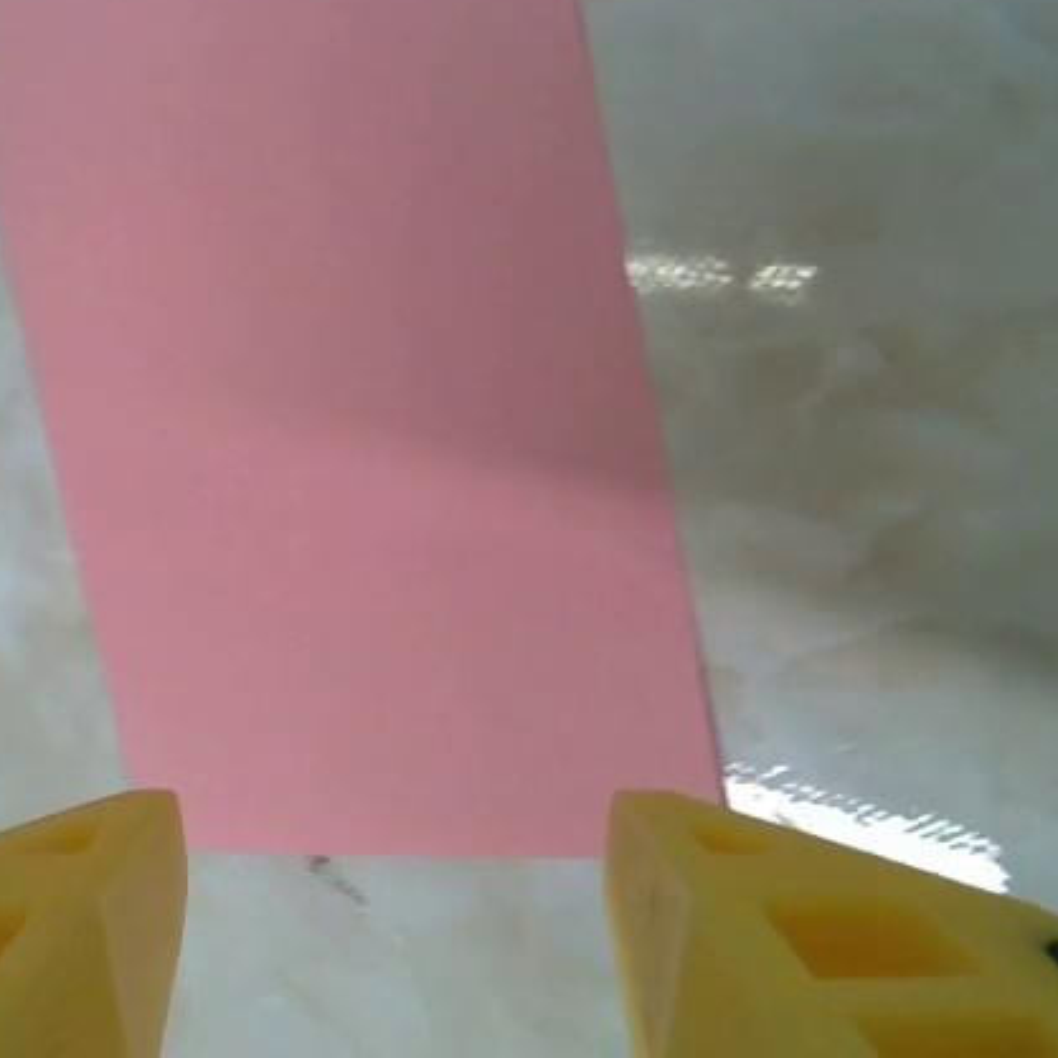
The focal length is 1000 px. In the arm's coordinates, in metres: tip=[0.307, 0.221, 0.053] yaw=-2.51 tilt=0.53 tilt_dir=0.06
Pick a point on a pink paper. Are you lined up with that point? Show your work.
Pink paper: at (280, 87)
Where the gripper would land: (539, 676)
Gap right in the image ~ -0.036 m
Gap up in the image ~ 0.077 m
Image right, in the arm's axes = (cos(yaw), sin(yaw)) = (cos(-2.51), sin(-2.51)) = (-0.807, -0.590)
Image up, in the arm's axes = (-sin(yaw), cos(yaw)) = (0.590, -0.807)
Move = gap right * image right + gap up * image up = -0.036 * (-0.807, -0.590) + 0.077 * (0.590, -0.807) = (0.074, -0.041) m
Goal = tip + move = (0.307, 0.221) + (0.074, -0.041) = (0.381, 0.180) m
Distance to move = sqrt(0.074**2 + (-0.041)**2) = 0.085 m
Lined up (within 0.02 m)? 0.085 >= 0.02, so no
